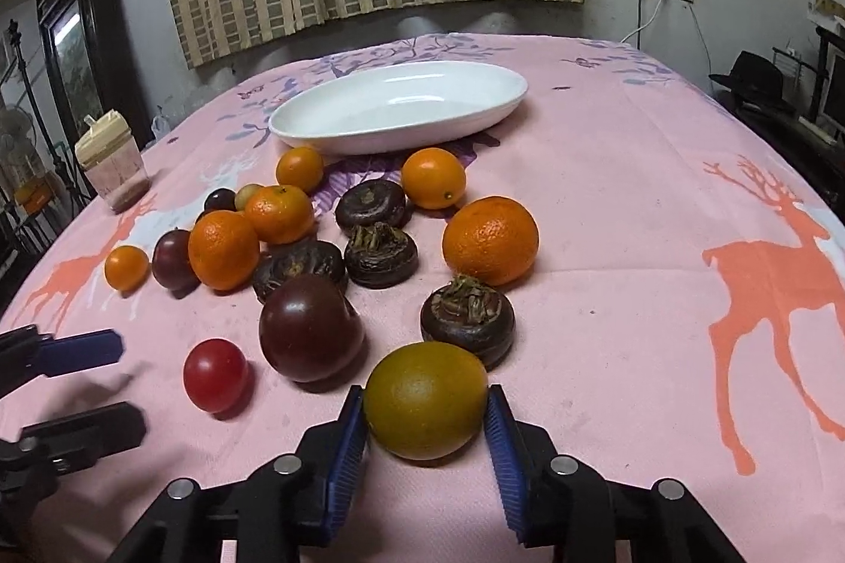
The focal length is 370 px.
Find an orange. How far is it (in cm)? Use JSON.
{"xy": [489, 242], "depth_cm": 15.0}
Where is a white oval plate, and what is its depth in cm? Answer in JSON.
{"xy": [410, 104], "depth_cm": 35.9}
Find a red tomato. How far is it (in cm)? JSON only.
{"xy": [216, 366], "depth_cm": 12.9}
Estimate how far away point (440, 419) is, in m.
0.100
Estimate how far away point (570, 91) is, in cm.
35.3
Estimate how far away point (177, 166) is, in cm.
37.8
